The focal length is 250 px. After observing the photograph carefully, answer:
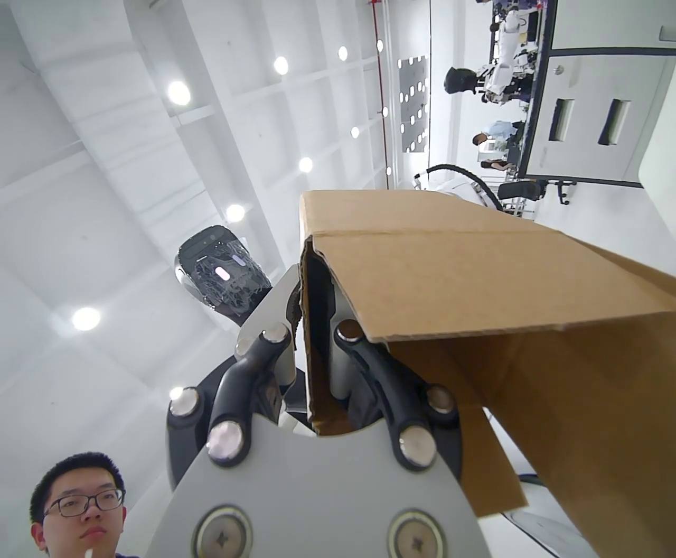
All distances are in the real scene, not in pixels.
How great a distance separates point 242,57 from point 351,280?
4.721 meters

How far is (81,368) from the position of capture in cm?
268.8

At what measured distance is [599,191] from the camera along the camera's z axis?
214.3 cm

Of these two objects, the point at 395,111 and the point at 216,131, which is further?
the point at 395,111

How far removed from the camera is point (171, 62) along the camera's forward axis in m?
3.017

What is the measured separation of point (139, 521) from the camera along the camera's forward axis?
3110 millimetres

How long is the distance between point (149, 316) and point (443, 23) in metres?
7.402

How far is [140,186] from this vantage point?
281.5 centimetres

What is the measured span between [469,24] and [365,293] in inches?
272.88

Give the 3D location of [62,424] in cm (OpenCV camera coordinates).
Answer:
(-299.7, 170.1, 257.6)

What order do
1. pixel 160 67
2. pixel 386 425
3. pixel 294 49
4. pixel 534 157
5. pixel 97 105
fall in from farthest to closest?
pixel 294 49 → pixel 160 67 → pixel 97 105 → pixel 534 157 → pixel 386 425

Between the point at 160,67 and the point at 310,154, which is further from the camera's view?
the point at 310,154

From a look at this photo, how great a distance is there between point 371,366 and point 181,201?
373.2 centimetres

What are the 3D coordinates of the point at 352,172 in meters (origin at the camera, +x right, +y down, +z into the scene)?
(0.457, -2.153, 5.528)

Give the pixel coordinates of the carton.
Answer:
(317, 328)

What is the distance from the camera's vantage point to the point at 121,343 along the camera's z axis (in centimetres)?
294.3

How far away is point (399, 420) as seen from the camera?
2.53 inches

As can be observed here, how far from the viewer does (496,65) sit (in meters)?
1.518
